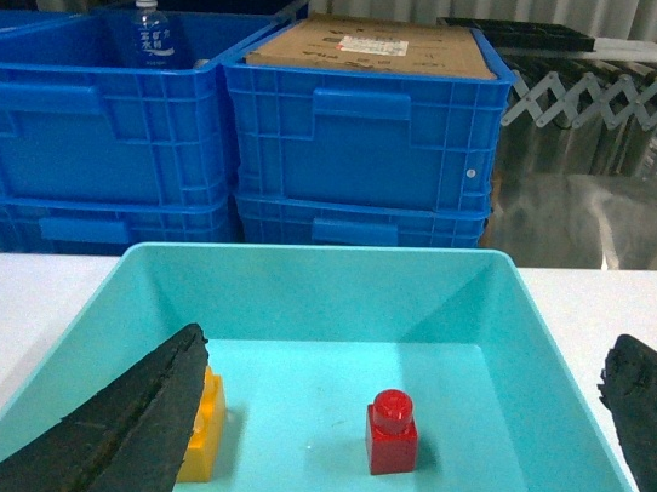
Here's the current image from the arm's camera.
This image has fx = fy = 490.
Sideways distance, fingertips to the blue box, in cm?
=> 4.9 cm left
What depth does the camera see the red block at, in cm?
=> 31.3 cm
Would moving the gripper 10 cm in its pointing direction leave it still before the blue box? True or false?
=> true
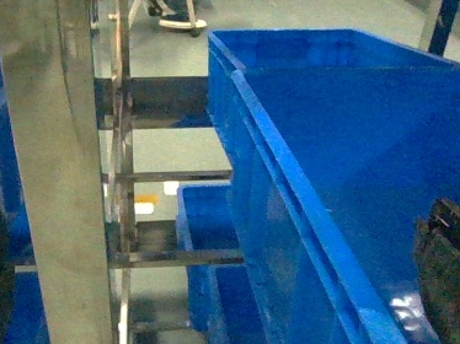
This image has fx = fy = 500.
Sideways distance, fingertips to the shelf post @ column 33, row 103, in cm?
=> 6.7 cm left
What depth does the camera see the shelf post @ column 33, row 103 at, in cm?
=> 21.3 cm
